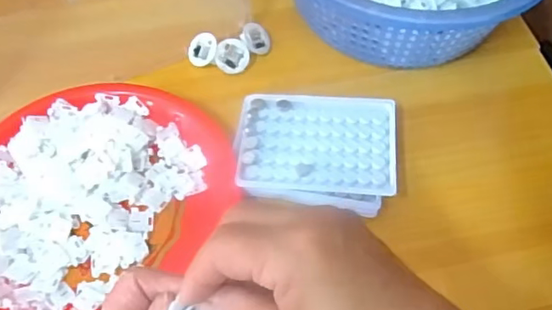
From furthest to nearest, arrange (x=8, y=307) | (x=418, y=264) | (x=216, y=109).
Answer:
(x=216, y=109) → (x=418, y=264) → (x=8, y=307)

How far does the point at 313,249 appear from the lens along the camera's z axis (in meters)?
0.213

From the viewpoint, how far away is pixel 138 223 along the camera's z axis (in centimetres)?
44.9

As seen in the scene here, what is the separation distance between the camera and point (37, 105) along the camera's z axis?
19.21 inches

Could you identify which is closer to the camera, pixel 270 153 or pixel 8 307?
pixel 8 307

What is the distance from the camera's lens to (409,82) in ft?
1.728

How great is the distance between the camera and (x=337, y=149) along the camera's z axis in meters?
0.465

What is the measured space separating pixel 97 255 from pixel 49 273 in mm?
37

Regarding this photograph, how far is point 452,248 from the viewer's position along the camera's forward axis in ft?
1.457

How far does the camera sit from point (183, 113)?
0.498 m

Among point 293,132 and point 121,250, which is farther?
point 293,132

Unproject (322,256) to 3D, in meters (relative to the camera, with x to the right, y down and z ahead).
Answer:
(0.018, 0.039, 0.213)

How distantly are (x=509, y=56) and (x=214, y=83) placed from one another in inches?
11.51

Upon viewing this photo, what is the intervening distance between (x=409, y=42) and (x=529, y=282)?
223mm

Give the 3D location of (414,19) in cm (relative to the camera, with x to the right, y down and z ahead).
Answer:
(11.2, -11.0, 44.6)

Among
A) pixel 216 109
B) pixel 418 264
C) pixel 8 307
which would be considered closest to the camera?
pixel 8 307

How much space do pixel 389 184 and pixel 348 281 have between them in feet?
0.790

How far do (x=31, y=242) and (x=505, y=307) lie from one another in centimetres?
37.6

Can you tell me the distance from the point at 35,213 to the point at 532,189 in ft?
1.359

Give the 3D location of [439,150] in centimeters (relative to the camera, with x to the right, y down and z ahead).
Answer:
(14.7, -0.4, 49.1)

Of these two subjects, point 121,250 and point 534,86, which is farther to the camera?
point 534,86

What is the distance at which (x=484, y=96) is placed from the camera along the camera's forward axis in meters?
0.520

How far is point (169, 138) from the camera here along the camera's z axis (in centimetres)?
48.4
